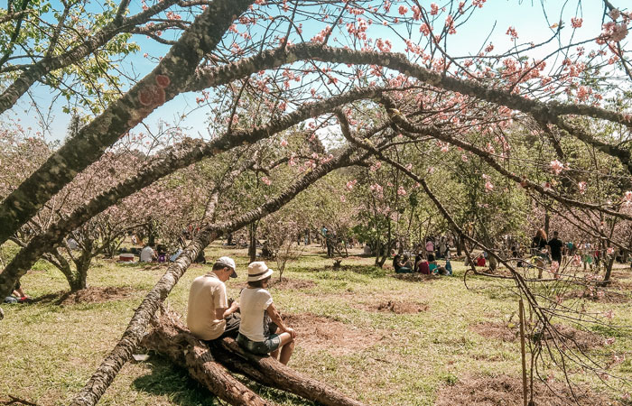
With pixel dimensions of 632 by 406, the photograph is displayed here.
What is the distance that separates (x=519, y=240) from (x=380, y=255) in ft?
28.7

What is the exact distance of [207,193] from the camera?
63.0ft

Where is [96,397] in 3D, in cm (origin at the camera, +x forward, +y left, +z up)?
(154, 86, -76)

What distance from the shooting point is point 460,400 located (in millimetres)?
5000

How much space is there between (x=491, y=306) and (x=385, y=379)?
19.9ft

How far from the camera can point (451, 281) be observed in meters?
14.8

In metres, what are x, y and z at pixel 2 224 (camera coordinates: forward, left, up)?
(1.86, 1.48, -0.10)

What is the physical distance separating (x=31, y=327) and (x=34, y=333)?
19.7 inches

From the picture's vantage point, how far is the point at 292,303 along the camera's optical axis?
10.3 metres

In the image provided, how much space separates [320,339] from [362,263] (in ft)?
43.6

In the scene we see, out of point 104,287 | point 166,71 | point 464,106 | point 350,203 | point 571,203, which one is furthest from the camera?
point 350,203

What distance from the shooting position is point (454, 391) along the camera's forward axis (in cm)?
525

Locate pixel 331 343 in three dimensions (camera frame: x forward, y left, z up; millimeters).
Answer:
(7164, -287, -2550)

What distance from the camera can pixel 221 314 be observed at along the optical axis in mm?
5230

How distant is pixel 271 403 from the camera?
4.76 meters

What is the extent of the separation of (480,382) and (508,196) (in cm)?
1274

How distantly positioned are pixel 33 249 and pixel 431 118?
3776 millimetres

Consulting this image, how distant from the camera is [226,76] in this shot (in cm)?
237

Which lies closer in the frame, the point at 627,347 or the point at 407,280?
the point at 627,347

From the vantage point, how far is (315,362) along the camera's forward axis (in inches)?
243

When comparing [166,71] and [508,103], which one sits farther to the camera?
[508,103]

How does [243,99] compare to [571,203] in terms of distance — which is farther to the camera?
[243,99]

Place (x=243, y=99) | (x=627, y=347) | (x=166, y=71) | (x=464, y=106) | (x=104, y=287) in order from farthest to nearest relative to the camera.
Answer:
(x=104, y=287), (x=627, y=347), (x=243, y=99), (x=464, y=106), (x=166, y=71)
